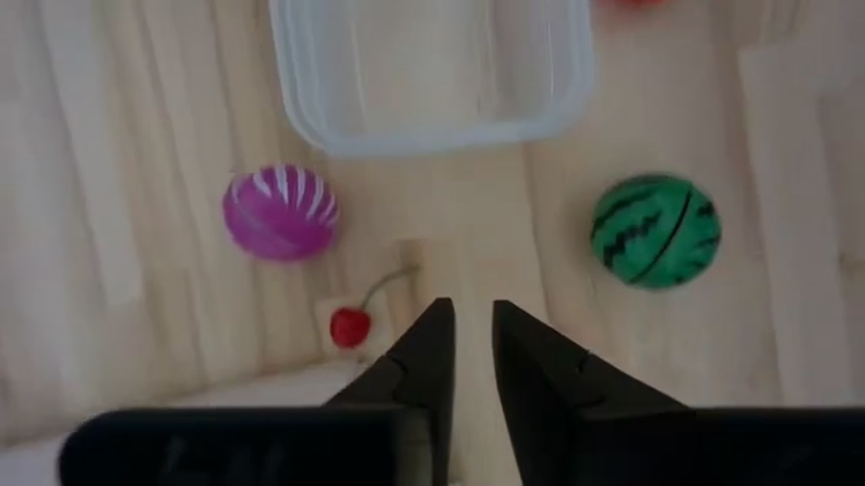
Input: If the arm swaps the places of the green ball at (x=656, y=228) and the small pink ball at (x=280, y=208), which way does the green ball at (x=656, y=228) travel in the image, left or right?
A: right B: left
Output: B
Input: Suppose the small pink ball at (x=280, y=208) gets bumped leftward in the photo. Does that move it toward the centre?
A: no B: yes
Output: A
